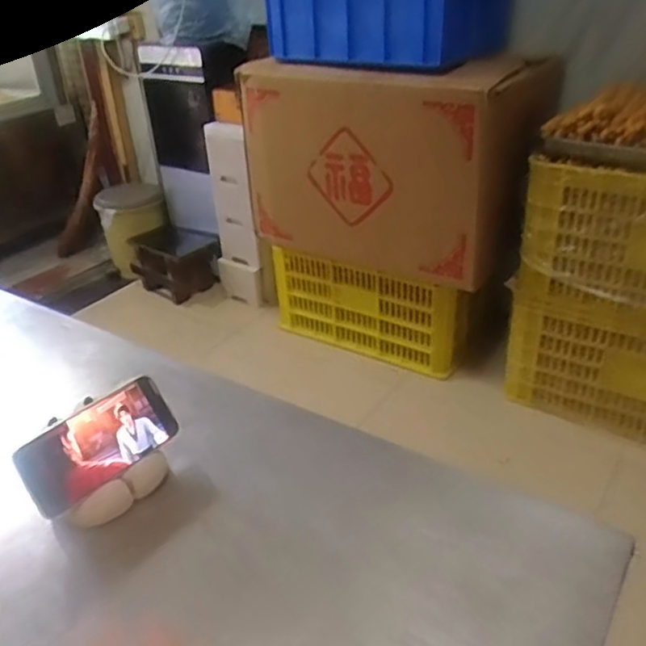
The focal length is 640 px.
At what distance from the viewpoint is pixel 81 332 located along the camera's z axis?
95.2 cm

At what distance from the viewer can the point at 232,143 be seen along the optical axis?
88.31 inches

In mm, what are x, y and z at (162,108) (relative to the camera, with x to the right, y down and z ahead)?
(-597, -798, 2386)

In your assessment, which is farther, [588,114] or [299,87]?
[299,87]

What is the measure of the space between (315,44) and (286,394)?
102.6 centimetres

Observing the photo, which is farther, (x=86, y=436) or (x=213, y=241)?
(x=213, y=241)

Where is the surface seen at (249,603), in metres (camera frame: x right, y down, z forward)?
(-0.061, 0.236, 0.539)

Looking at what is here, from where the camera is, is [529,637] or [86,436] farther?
[86,436]

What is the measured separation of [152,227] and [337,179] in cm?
107.3

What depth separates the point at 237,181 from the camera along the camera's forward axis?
2290 mm

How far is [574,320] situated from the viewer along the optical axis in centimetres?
171.5

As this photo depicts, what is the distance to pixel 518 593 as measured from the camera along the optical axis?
0.546 metres

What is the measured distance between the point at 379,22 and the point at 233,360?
3.792ft

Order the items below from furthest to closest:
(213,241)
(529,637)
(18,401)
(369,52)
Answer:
(213,241), (369,52), (18,401), (529,637)

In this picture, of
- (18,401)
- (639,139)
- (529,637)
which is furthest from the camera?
(639,139)

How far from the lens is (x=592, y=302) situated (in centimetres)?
167.8

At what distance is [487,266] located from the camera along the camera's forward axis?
1704 millimetres

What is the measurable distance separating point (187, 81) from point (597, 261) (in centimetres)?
148.7

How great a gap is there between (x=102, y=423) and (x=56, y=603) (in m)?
0.166

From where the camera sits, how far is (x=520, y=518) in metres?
0.609

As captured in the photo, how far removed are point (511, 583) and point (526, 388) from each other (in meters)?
1.407

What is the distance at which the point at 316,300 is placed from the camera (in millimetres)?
2110

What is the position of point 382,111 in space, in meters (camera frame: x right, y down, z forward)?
(0.150, -0.535, 1.622)
